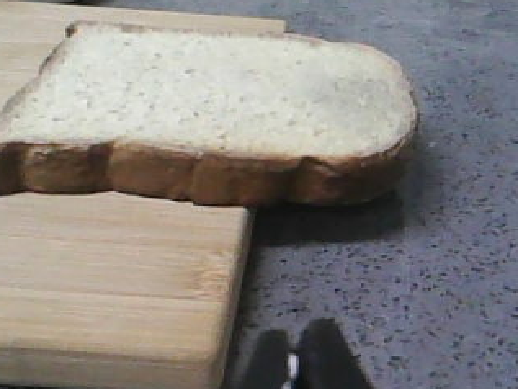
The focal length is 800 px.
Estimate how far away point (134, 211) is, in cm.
24.6
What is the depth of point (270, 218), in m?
0.274
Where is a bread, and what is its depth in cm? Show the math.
Pixel: (206, 113)
Edges: (4, 107), (417, 126)
Span in the image = √((417 − 4)² + (126 − 107)²) = 413 px
Real span ≈ 13.6 cm
Distance from the camera = focal length × real span ÷ span in the image = 800 × 13.6 ÷ 413 = 26.3 cm
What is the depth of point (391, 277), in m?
0.248
